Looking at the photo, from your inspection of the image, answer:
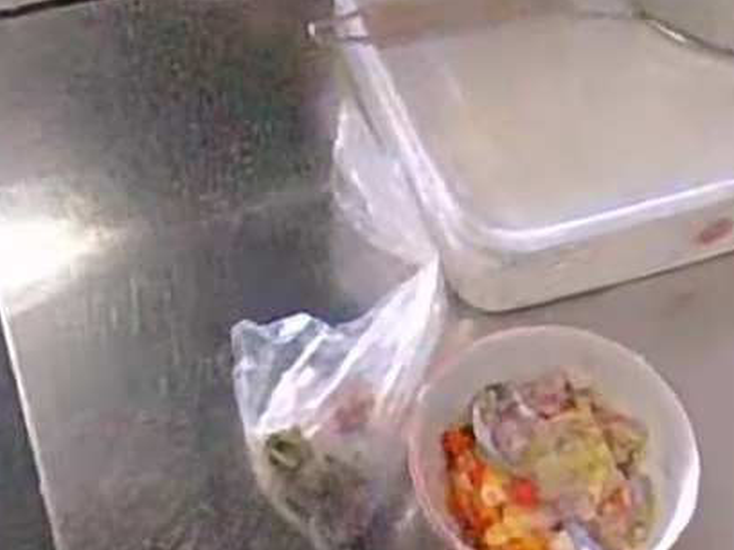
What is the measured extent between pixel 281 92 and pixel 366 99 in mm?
231

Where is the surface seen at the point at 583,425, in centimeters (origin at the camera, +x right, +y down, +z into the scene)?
(11.3, 7.8, 62.1)

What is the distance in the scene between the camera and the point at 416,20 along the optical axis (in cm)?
71.0

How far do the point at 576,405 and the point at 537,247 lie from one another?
87 mm

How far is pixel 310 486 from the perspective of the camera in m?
0.620

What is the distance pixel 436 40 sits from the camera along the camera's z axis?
0.705 m

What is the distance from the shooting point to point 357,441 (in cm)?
61.2

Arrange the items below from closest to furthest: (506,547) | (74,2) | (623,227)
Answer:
1. (506,547)
2. (623,227)
3. (74,2)

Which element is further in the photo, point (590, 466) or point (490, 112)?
point (490, 112)

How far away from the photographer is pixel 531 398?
2.080ft

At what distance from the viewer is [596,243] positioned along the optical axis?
661 millimetres

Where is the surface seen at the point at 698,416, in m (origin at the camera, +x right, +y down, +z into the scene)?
(0.250, 0.106, 0.891)

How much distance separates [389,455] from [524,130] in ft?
0.662

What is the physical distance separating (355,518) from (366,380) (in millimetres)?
73

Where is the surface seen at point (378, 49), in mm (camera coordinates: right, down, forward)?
(7, -127, 686)

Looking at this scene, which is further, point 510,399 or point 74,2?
point 74,2

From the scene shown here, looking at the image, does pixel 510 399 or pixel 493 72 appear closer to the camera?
pixel 510 399

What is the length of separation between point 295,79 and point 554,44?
0.247 m

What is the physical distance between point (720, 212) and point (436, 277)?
16.8 cm

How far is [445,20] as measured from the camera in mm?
715

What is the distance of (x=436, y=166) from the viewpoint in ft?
2.132

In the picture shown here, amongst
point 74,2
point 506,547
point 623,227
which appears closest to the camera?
point 506,547

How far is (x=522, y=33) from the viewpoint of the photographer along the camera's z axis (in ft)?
2.334
